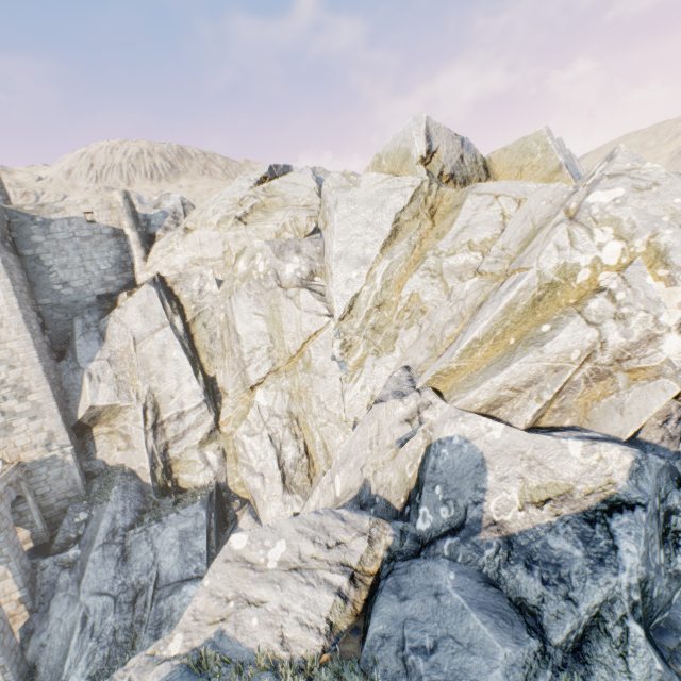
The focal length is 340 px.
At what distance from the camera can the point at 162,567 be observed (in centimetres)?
1622

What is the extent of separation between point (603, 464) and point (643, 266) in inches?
171

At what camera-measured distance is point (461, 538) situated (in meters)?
6.06

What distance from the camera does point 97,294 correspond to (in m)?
22.3

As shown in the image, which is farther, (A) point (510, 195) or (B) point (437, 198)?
(B) point (437, 198)

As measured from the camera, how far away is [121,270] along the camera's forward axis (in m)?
22.8

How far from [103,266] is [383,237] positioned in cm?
1896

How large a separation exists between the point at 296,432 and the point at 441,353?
25.2ft

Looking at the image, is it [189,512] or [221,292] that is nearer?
[189,512]

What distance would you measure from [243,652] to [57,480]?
20.2m

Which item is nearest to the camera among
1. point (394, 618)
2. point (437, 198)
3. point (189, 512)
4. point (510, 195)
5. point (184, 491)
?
point (394, 618)

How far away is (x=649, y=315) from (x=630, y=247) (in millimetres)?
1818

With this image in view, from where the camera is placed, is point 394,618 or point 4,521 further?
point 4,521

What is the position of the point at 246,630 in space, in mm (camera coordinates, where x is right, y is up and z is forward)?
(-1617, -4980, 5848)

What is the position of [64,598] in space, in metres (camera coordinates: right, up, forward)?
(-13.04, -12.18, 16.08)

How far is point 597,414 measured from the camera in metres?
7.08

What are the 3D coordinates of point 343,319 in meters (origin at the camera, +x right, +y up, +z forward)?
(0.11, 0.89, 14.54)

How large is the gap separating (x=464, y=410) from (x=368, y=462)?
340 cm

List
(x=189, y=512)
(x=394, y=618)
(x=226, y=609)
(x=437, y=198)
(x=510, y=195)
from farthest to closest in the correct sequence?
1. (x=189, y=512)
2. (x=437, y=198)
3. (x=510, y=195)
4. (x=226, y=609)
5. (x=394, y=618)

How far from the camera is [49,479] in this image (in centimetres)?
1930

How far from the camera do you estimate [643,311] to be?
6574mm

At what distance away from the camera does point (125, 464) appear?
19438 mm

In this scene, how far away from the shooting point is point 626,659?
3.97 m
